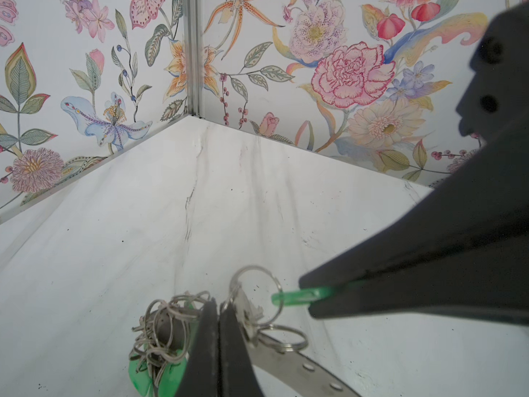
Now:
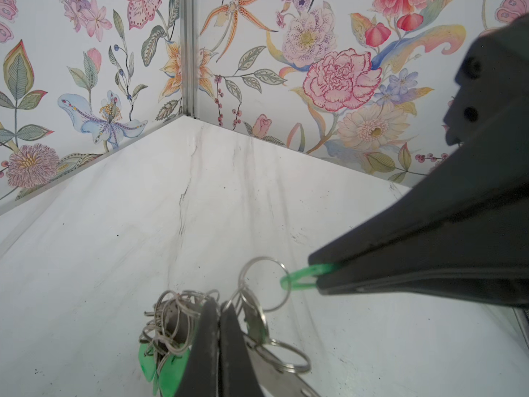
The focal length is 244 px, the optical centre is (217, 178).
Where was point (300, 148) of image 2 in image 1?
[309, 146]
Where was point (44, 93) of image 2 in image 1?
[47, 96]
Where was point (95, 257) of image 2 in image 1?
[99, 264]
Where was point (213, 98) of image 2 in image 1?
[218, 97]
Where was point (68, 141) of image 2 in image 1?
[72, 144]
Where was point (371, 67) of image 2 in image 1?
[383, 60]
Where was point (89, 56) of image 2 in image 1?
[92, 57]
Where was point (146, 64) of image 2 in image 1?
[150, 64]
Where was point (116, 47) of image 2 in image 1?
[119, 47]
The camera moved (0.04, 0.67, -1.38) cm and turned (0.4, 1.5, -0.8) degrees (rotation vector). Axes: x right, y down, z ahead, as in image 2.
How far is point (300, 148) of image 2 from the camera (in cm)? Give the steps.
In image 1: (309, 146)
Lens distortion: small
With the camera's turn undone = (309, 146) rotated by (-0.4, -1.5, 0.8) degrees = (302, 149)
Disparity in x = 302 - 300 = 2 px, too small to triangulate
Estimated depth: about 68.5 cm
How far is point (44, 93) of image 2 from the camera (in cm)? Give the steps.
In image 1: (47, 96)
Lens distortion: small, but non-square pixels can throw off triangulation
Estimated depth: about 43.6 cm
